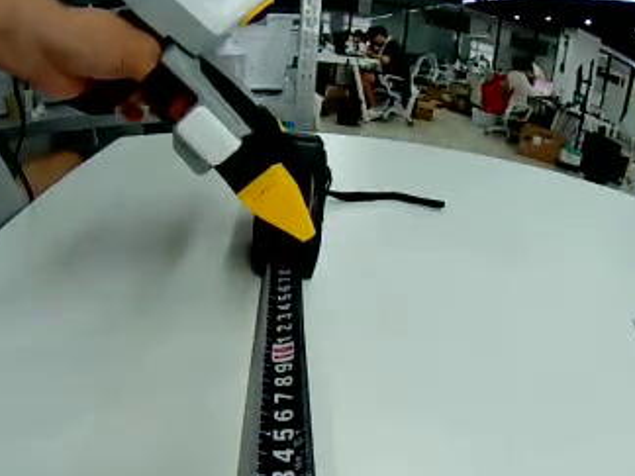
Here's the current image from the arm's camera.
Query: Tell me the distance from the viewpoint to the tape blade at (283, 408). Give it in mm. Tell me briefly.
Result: The tape blade at (283, 408) is at a depth of 149 millimetres.
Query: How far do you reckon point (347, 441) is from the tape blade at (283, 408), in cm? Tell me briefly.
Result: The real-world distance between point (347, 441) and the tape blade at (283, 408) is approximately 3.5 centimetres.
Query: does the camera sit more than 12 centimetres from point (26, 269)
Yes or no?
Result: yes
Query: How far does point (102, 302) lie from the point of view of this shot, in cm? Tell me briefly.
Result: The estimated depth of point (102, 302) from the camera is 22.9 centimetres.
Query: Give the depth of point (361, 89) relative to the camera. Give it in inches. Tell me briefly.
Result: Seen from the camera, point (361, 89) lies at a depth of 159.8 inches.
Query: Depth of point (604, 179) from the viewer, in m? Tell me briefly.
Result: The camera is separated from point (604, 179) by 3.763 metres.
